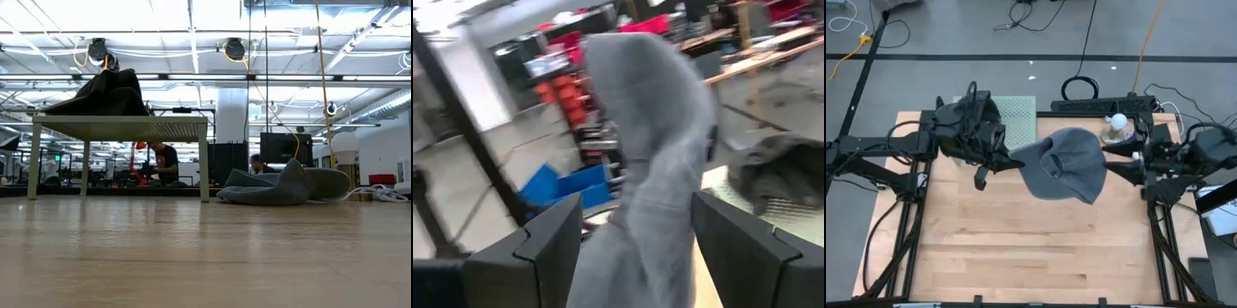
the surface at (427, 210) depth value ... 2.6 feet
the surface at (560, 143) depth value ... 9.7 feet
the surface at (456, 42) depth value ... 15.6 feet
